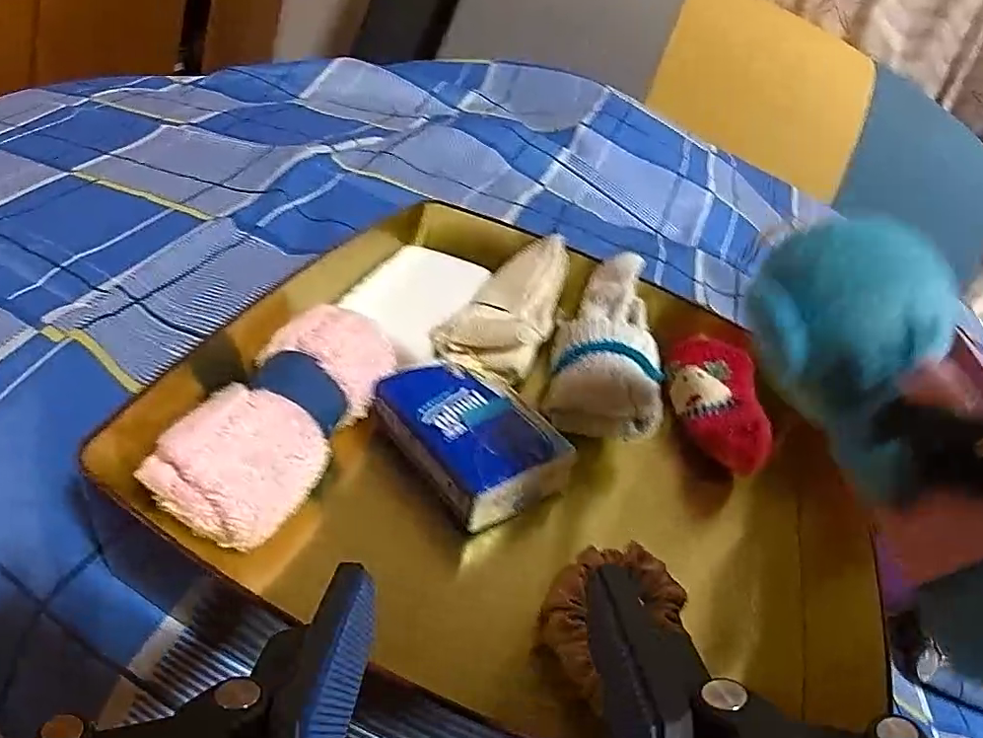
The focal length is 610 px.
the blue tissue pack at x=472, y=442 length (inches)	3.0
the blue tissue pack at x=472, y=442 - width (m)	0.051
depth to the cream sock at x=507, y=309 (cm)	31.5
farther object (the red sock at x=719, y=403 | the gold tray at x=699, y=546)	red sock
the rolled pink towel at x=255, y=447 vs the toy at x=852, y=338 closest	toy
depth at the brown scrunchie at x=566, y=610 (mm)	208
